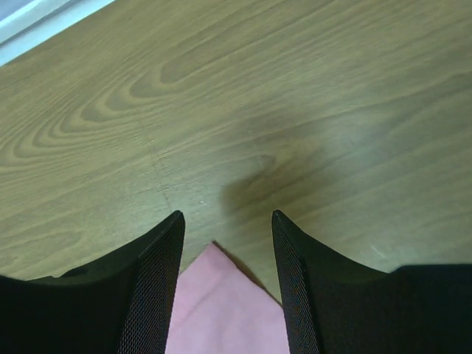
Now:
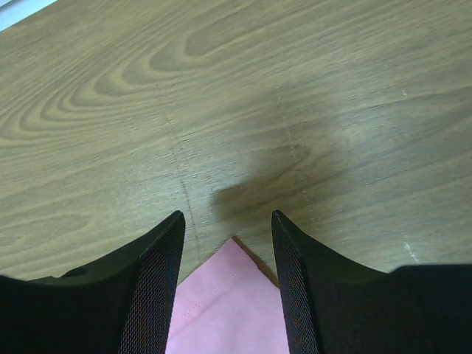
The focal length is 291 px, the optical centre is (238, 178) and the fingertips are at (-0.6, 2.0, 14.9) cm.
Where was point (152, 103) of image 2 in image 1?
[134, 126]
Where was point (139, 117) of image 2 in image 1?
[123, 139]
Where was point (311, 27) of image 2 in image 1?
[268, 53]
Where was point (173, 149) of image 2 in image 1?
[155, 165]
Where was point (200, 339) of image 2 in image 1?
[190, 340]
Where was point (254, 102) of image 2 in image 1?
[223, 120]
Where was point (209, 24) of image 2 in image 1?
[180, 55]
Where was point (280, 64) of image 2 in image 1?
[243, 86]
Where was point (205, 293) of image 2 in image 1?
[191, 295]
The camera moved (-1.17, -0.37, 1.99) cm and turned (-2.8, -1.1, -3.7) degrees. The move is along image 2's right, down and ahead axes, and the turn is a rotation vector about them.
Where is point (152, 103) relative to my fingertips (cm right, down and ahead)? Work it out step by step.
In image 1: (134, 126)
Lens distortion: small
With the camera's turn undone = (134, 126) rotated by (2.8, 1.1, 3.7) degrees = (143, 105)
Shift in x = 143 − 152 = -9 px, too small to triangulate
Estimated depth ≈ 17.3 cm
Right of the camera = (x − centre x) × depth ÷ focal length = (152 − 238) × 17.3 ÷ 291 = -5.1 cm
Down from the camera = (y − centre y) × depth ÷ focal length = (103 − 178) × 17.3 ÷ 291 = -4.5 cm
Offset = (right, down, depth) − fingertips = (-5.1, -4.5, 17.3) − (-0.6, 2.0, 14.9) = (-4.5, -6.5, 2.4) cm
Would closing now pinch that exact spot? no
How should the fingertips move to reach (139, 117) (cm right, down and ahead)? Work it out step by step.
In image 1: (123, 139)
Lens distortion: small
With the camera's turn undone = (123, 139) rotated by (2.8, 1.1, 3.7) degrees = (132, 118)
Shift in x = 132 − 139 = -7 px, too small to triangulate
Estimated depth ≈ 17.6 cm
Right of the camera = (x − centre x) × depth ÷ focal length = (139 − 238) × 17.6 ÷ 291 = -6.0 cm
Down from the camera = (y − centre y) × depth ÷ focal length = (117 − 178) × 17.6 ÷ 291 = -3.7 cm
Offset = (right, down, depth) − fingertips = (-6.0, -3.7, 17.6) − (-0.6, 2.0, 14.9) = (-5.4, -5.7, 2.7) cm
Would closing now pinch that exact spot? no
